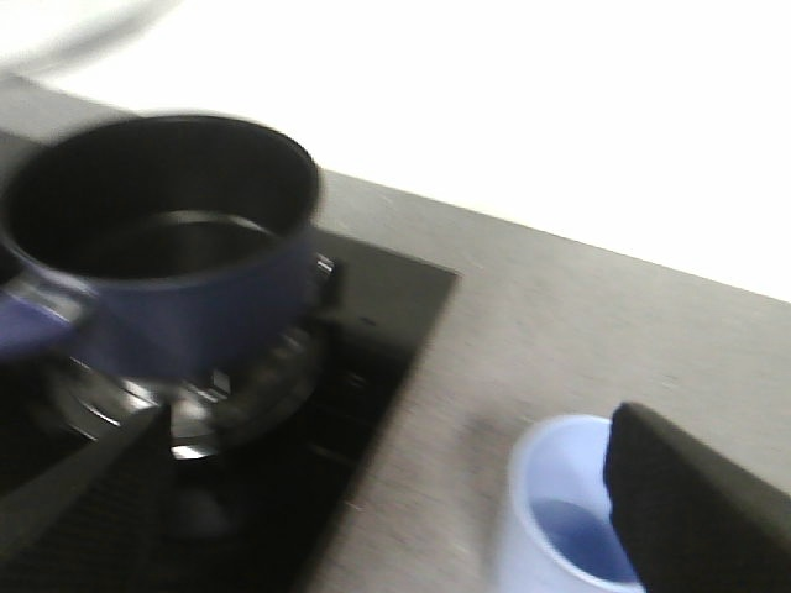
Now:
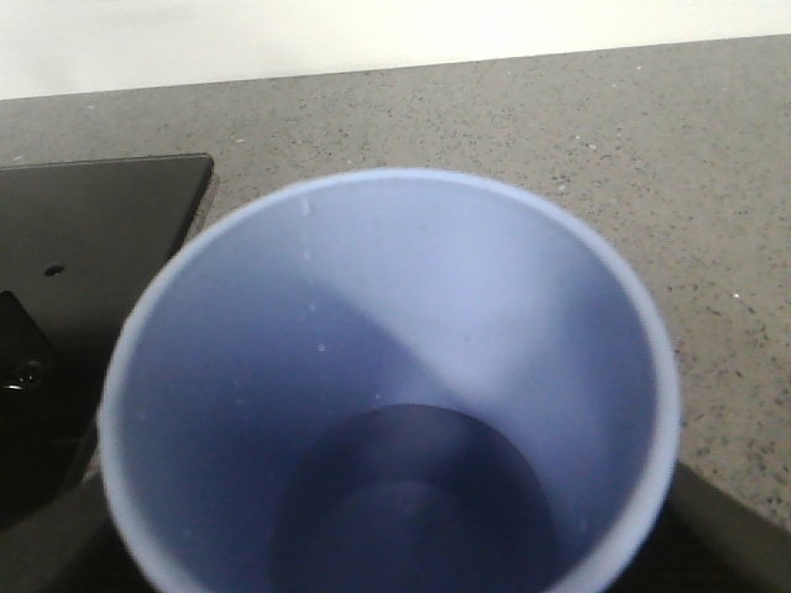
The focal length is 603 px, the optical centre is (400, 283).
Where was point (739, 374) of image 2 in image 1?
hidden
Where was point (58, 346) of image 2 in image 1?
[372, 372]
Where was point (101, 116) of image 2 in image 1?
[395, 211]
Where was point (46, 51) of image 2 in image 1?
[376, 157]
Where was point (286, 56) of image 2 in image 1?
[520, 212]
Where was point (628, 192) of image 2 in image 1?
[712, 406]
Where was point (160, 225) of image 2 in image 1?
[427, 314]
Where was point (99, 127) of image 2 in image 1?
[393, 220]
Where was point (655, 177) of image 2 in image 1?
[733, 402]
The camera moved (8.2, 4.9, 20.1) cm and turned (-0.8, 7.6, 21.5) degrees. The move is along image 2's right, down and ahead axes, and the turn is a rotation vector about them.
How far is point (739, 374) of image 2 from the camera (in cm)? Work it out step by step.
In image 1: hidden, so can't triangulate
Estimated depth ≈ 20.9 cm
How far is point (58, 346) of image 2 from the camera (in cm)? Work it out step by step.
In image 1: (372, 372)
Lens distortion: small
With the camera's turn undone = (372, 372) rotated by (0.8, -7.6, -21.5) degrees = (327, 384)
Shift in x = 327 - 58 = 269 px
Pixels from centre = 327 - 400 = -73 px
Depth = (focal length × move right - pixels from centre × move ahead) / shift = (603 × 8.2 - (-73) × 20.1) / 269 = (4944.6 - (-1467.3)) / 269 = 6411.9 / 269 = 23.8 cm
